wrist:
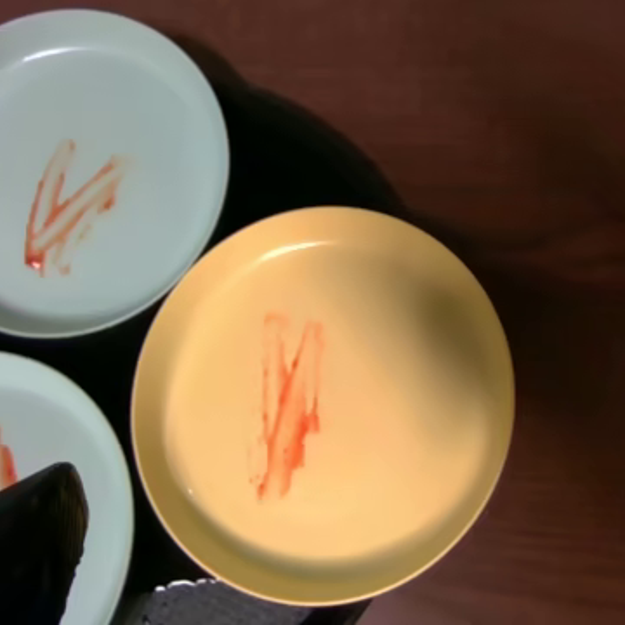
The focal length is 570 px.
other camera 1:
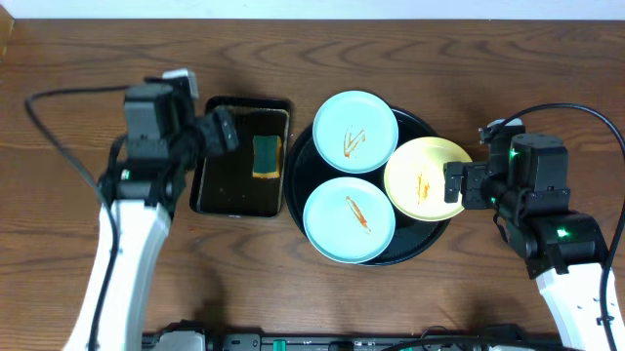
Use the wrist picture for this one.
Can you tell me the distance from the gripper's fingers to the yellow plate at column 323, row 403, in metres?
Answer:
About 0.181 m straight-line.
